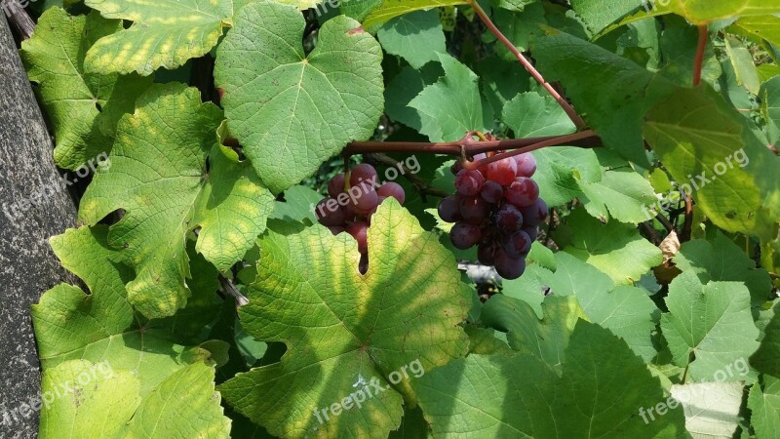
The Euclidean distance from the large green leaf at <175, 196> to the thin twig at <529, 148> measures 10.1 in.
In this image, the depth of the brown vine stem at <471, 145> is roughly 23.8 in.
Relative to the camera, the bunch of purple grapes at <496, 212> sits at a depth of 25.3 in.
Measured from the camera, the thin twig at <529, 148> is 22.3 in away.
Looking through the camera, the large green leaf at <175, 196> is about 24.9 in away.
